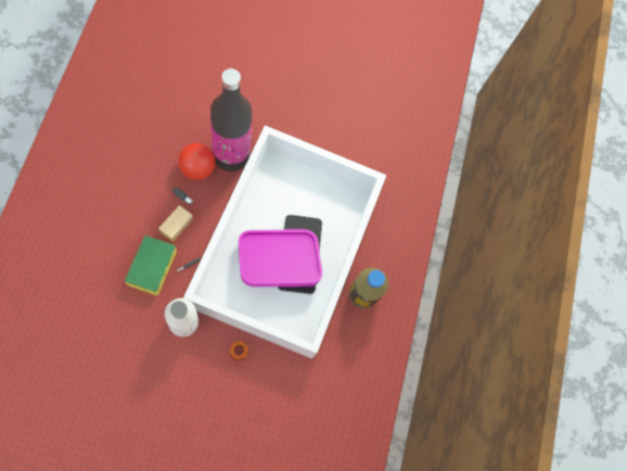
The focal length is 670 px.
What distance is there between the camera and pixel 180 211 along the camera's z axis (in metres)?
1.309

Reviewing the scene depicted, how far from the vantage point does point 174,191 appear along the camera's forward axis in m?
1.331

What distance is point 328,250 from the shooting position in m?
1.341

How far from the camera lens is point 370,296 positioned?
1228 millimetres

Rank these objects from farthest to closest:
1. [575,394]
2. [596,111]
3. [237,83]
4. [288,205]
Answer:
[575,394], [288,205], [596,111], [237,83]

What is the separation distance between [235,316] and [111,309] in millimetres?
247

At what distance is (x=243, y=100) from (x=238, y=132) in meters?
0.065

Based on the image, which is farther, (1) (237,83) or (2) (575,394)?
(2) (575,394)

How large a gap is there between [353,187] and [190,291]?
409mm

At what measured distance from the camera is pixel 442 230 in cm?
207.1

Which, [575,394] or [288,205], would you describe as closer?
[288,205]

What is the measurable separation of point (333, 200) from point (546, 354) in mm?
513

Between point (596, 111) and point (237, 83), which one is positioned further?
point (596, 111)

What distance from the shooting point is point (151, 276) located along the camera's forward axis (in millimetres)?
1253

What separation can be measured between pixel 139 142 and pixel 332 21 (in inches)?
20.39

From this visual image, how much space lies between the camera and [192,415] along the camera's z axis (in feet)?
3.984

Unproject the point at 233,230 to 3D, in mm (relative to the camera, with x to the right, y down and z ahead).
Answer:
(-159, -10, 1331)

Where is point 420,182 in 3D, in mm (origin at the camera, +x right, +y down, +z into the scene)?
(226, -111, 1415)

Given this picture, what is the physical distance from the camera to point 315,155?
4.391 feet

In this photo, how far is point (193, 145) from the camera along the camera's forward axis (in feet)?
4.310

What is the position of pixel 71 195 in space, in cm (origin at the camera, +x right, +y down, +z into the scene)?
(-47.9, -7.8, 131.7)

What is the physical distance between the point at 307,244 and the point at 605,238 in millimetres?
1243

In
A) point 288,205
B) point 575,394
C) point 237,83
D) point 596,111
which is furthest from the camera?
point 575,394
